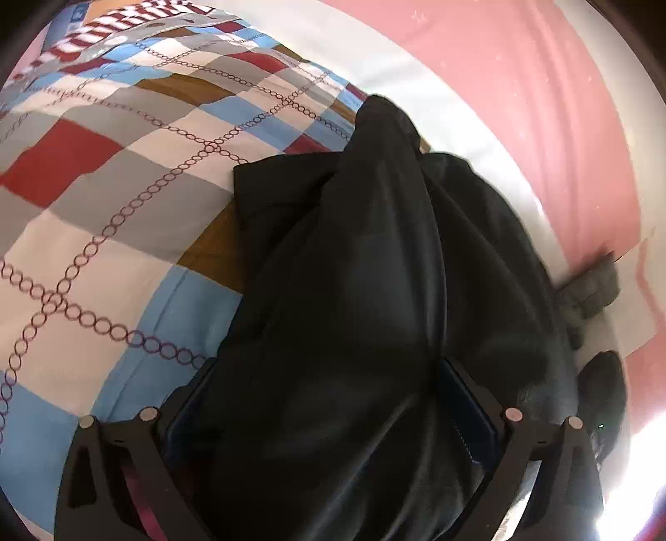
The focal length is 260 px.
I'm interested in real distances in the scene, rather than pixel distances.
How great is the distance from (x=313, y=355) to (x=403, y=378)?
0.04 m

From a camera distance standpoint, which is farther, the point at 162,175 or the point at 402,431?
the point at 162,175

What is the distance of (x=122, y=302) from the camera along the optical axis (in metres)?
0.08

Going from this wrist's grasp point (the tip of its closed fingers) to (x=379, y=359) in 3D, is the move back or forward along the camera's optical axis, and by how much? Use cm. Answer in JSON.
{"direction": "back", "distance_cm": 4.0}

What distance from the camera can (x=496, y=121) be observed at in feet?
1.34

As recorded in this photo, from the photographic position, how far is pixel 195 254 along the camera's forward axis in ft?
0.38

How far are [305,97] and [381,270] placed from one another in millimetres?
287

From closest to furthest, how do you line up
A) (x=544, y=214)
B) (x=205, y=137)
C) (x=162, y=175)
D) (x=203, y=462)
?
1. (x=203, y=462)
2. (x=162, y=175)
3. (x=205, y=137)
4. (x=544, y=214)

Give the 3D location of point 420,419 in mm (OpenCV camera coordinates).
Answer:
(37, 54, 91)

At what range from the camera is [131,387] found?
7.1cm

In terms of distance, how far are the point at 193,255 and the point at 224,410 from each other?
0.08m

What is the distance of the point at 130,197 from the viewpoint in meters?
0.10

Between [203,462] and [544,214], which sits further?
[544,214]

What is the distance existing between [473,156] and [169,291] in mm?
663

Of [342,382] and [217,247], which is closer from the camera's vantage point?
[342,382]

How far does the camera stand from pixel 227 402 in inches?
3.10

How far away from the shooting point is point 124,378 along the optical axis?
0.07m

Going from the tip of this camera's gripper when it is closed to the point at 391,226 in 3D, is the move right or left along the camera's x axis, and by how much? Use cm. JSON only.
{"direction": "right", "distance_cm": 2.7}

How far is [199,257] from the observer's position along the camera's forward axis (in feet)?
0.38

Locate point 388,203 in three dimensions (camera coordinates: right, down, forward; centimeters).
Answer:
(2.6, -3.8, 11.0)

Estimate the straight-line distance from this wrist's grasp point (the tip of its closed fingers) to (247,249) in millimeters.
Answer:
70

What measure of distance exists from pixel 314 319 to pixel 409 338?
0.04 m

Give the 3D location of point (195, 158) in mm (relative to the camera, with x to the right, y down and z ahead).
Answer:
(-90, -86, 139)

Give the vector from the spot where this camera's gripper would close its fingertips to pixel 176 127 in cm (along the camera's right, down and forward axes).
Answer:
(-11.3, -15.2, 0.6)

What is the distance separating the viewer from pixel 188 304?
0.337ft

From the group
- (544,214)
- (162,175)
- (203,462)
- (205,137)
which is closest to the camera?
(203,462)

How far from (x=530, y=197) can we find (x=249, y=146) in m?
0.74
